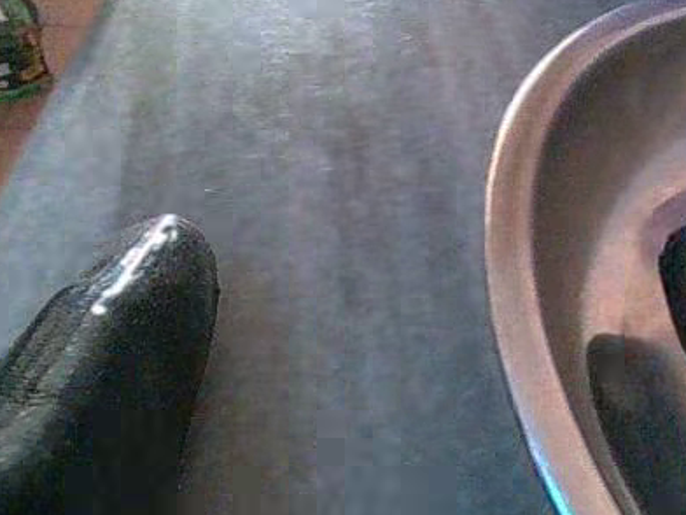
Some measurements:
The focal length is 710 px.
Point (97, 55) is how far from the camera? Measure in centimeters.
13.9 cm.
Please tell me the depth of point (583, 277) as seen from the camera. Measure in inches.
4.1 in.
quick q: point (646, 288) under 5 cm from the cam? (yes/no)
No.
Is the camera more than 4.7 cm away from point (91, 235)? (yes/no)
Yes.
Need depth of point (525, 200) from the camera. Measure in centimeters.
8.5 cm.
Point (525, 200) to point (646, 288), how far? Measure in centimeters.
3.6 cm.
